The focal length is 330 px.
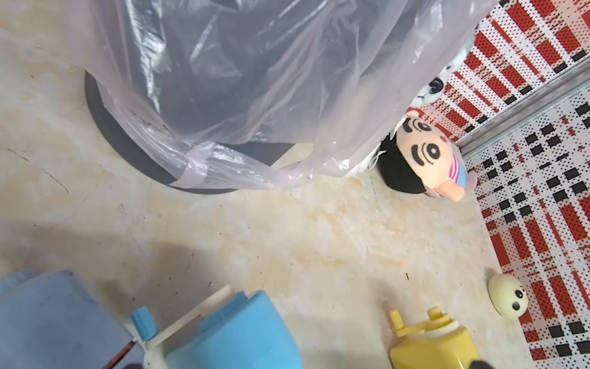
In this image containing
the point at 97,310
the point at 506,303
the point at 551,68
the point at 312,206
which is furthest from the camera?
the point at 551,68

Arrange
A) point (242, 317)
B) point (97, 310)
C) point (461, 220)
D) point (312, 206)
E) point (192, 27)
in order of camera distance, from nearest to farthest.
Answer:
point (192, 27)
point (97, 310)
point (242, 317)
point (312, 206)
point (461, 220)

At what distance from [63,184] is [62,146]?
3.2cm

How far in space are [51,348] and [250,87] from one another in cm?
13.1

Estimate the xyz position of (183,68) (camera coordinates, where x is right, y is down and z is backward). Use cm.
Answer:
(-4.0, -3.9, -12.2)

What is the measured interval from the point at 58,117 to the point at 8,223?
0.295 feet

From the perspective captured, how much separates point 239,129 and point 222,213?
19.6 centimetres

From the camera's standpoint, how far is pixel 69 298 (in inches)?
5.99

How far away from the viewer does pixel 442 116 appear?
31.33 inches

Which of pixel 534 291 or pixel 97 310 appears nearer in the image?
pixel 97 310

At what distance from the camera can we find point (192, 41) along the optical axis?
0.120 meters

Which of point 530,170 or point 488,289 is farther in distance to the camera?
point 530,170

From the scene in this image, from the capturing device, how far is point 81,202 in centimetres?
25.4

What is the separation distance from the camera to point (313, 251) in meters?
0.369

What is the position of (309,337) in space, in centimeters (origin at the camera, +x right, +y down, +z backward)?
(1.5, 13.9, -31.5)

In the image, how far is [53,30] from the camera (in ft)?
1.001

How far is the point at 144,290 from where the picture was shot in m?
0.251

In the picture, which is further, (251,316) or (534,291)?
(534,291)

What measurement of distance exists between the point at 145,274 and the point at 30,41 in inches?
8.31

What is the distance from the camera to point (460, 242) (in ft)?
1.931

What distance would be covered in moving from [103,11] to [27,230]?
0.173m

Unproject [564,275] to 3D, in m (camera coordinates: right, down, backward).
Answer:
(0.527, 0.167, -0.620)

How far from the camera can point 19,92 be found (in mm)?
264
